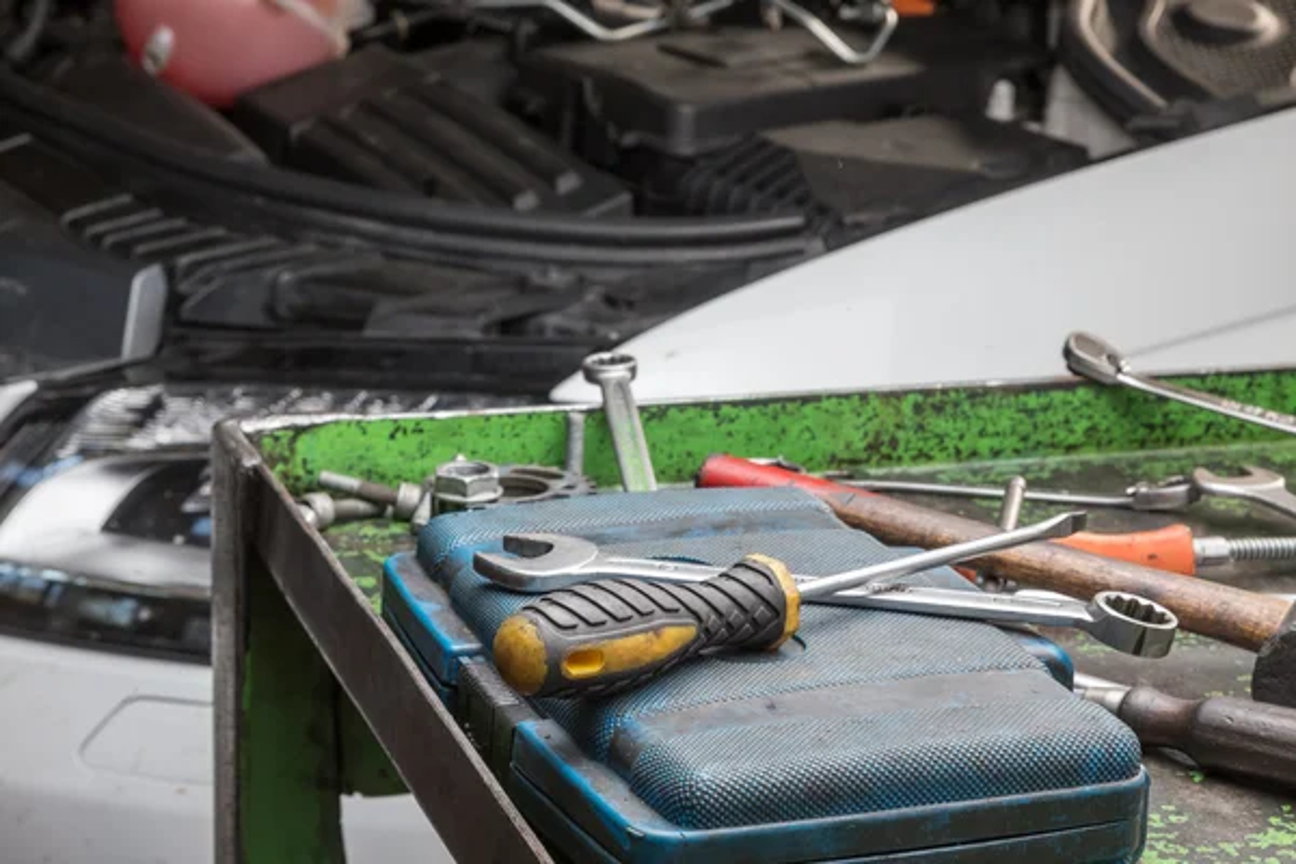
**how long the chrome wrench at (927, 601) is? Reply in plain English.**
It measures roughly 249 millimeters.

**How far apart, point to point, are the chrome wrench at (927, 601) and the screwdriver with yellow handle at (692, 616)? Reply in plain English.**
124 millimeters or so.

